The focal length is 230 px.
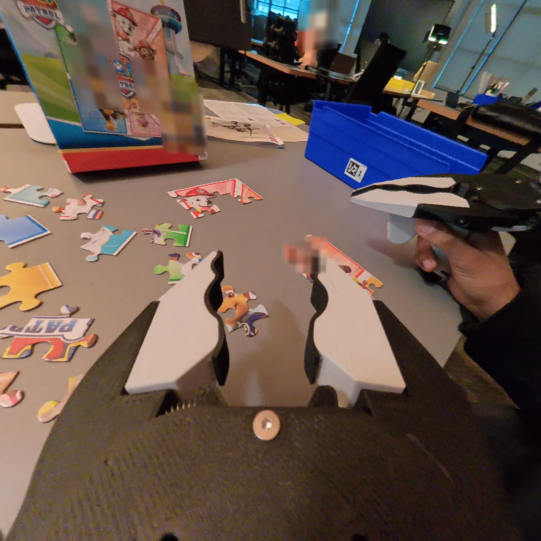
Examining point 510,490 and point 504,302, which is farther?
point 504,302

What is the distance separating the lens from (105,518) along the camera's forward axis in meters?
0.04

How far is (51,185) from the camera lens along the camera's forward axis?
266 millimetres

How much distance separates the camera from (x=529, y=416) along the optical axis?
8.52 inches

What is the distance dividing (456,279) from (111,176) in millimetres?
441

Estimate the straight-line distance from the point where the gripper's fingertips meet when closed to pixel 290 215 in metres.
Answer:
0.20

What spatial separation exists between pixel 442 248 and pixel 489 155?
2267 millimetres

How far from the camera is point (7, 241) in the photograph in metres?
0.20

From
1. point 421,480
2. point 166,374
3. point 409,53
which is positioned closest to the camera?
point 421,480

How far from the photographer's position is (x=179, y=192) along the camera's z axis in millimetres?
311

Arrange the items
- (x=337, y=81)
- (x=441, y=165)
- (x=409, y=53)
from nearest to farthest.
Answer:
1. (x=441, y=165)
2. (x=337, y=81)
3. (x=409, y=53)

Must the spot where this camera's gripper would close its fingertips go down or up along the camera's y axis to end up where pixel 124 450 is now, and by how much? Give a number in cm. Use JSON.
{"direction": "down", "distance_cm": 5.1}

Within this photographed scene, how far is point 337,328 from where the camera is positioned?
7.9 cm

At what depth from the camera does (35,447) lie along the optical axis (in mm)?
121

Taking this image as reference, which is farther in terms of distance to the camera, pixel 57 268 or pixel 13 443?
pixel 57 268

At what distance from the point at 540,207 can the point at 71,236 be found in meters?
0.42

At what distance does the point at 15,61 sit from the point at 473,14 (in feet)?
24.18

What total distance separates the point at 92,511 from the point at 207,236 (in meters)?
0.24

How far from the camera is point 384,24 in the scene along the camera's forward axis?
454.6cm

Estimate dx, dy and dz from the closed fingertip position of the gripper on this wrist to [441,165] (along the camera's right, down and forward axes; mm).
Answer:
(243, -135, 169)

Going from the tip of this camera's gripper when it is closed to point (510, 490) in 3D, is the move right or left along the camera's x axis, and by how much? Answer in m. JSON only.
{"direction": "right", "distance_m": 0.171}

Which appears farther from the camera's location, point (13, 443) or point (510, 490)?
point (510, 490)

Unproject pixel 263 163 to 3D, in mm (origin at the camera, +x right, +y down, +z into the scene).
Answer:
(-14, -206, 439)

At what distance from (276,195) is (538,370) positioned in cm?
35.2

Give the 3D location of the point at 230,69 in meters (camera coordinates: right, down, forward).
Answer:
(-0.700, -3.552, 4.016)

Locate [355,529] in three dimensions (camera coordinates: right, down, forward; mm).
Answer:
(14, 43, 38)

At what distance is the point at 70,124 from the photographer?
0.825 ft
